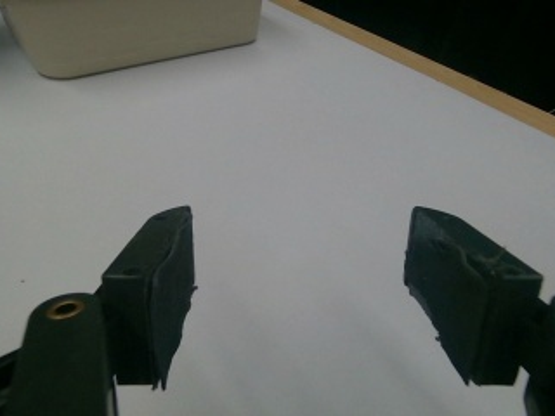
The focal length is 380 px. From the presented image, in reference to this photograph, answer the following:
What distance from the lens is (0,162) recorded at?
0.256 m

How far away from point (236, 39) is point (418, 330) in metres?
0.365

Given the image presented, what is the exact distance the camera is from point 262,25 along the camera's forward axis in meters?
0.497

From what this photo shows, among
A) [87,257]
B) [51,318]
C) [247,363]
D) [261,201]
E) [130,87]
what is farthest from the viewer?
[130,87]

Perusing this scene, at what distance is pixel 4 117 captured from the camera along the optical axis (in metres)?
0.294

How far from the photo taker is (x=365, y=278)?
8.49 inches

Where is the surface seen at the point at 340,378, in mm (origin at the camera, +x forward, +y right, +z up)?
(173, 29, -79)

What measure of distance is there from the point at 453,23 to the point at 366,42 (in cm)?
105.0

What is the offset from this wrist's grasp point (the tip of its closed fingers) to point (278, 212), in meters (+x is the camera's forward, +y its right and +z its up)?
(0.135, -0.005, 0.006)

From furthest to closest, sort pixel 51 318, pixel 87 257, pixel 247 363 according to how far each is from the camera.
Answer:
1. pixel 87 257
2. pixel 247 363
3. pixel 51 318

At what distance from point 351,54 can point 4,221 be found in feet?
1.293

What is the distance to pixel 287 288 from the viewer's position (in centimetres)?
20.6

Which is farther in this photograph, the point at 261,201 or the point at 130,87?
the point at 130,87

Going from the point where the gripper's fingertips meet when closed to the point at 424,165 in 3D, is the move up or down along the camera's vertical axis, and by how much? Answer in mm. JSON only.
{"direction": "up", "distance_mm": 42}

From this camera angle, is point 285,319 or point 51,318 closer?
point 51,318

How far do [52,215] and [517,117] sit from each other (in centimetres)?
46.4

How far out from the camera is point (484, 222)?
0.854 feet

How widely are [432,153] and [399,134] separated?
3.3 cm

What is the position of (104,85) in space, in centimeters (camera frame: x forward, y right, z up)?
(34.4, -16.0, 11.4)

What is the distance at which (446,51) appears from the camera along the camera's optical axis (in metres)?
1.439

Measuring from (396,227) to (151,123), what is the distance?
0.681 ft

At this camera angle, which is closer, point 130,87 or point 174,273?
point 174,273

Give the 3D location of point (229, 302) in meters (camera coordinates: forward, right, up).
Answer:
(0.196, -0.025, -0.049)

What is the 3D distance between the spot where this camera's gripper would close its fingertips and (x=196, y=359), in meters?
0.096

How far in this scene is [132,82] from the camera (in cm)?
35.5

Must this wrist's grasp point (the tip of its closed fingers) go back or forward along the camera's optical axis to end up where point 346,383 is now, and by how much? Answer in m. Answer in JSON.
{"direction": "forward", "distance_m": 0.059}

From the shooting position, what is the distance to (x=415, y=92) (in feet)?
1.296
